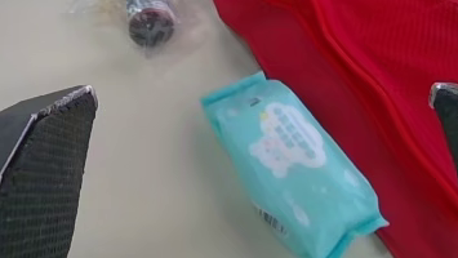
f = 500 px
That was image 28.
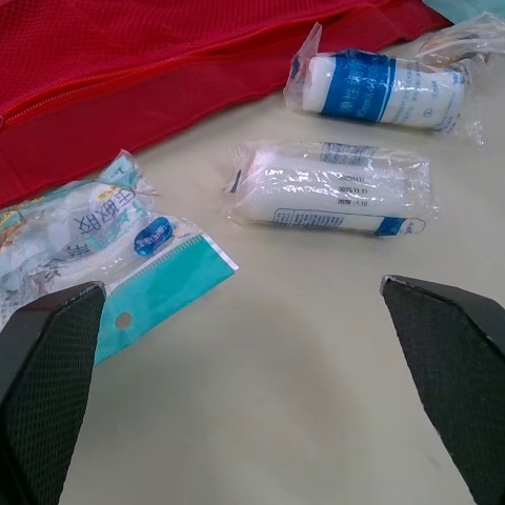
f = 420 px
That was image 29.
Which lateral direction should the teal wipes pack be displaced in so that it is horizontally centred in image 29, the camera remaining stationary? Right
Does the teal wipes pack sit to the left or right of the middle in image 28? Right
